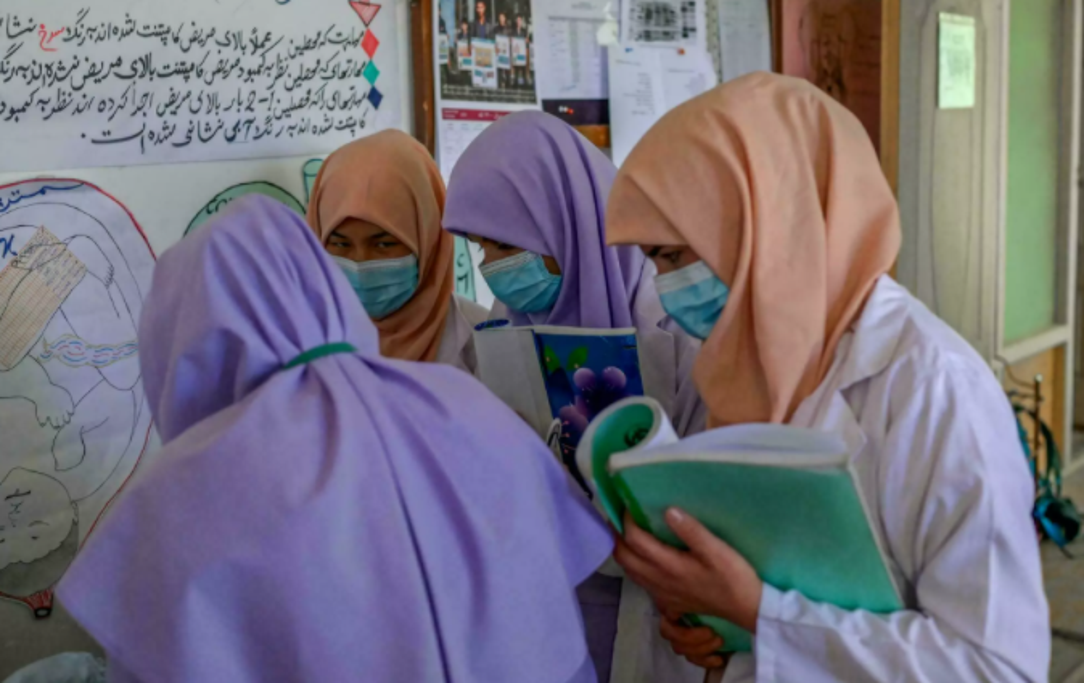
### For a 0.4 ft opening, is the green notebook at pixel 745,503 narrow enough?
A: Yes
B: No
B

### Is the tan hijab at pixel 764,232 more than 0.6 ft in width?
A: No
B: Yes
B

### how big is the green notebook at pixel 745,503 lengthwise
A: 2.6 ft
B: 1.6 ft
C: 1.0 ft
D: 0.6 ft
C

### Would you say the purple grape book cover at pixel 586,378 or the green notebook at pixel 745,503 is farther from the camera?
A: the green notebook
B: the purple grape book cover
B

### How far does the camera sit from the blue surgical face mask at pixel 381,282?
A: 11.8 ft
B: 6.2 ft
B

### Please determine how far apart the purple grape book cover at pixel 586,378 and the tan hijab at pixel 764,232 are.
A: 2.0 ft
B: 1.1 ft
B

